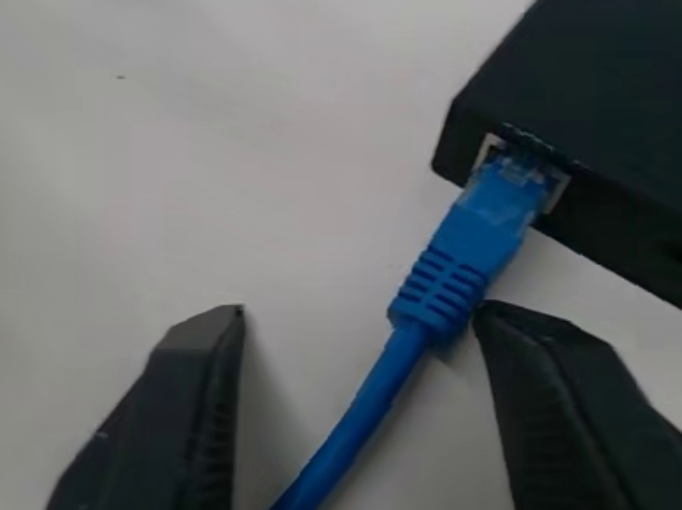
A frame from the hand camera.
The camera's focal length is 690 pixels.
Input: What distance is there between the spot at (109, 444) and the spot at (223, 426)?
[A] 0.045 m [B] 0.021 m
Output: [B] 0.021 m
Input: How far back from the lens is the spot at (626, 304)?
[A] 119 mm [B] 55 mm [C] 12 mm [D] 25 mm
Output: [A] 119 mm
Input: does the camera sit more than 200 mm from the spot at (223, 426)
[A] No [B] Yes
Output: [A] No
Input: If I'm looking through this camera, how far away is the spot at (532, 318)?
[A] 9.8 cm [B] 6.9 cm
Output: [A] 9.8 cm
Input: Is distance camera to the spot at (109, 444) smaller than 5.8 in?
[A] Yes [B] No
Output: [A] Yes
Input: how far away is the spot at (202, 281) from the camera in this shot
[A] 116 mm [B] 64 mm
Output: [A] 116 mm
